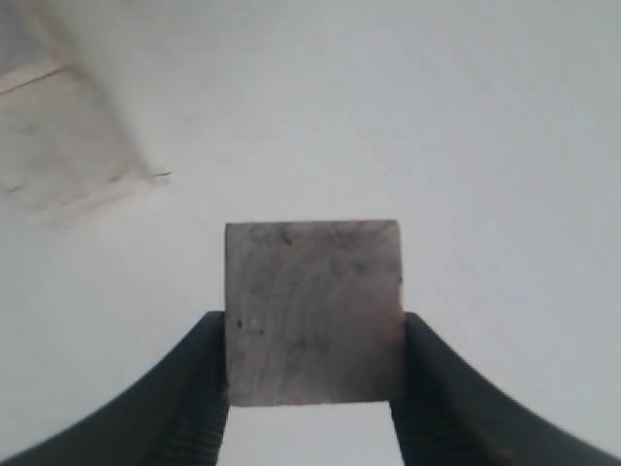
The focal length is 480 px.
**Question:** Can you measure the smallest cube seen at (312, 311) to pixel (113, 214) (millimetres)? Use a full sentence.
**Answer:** Measured point to point, the smallest cube seen at (312, 311) and pixel (113, 214) are 172 mm apart.

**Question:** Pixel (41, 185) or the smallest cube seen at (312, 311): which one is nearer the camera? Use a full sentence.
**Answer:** Of pixel (41, 185) and the smallest cube seen at (312, 311), the one in front from the camera's view is the smallest cube seen at (312, 311).

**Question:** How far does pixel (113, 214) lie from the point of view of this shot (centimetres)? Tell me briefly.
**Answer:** Pixel (113, 214) sits 23.8 cm from the camera.

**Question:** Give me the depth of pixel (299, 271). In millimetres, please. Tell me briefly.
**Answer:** From the lens, pixel (299, 271) is about 97 mm away.

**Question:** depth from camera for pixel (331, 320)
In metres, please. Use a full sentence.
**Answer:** Relative to the camera, pixel (331, 320) sits at a depth of 0.097 m.

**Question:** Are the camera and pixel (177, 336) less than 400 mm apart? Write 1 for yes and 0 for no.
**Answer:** 1

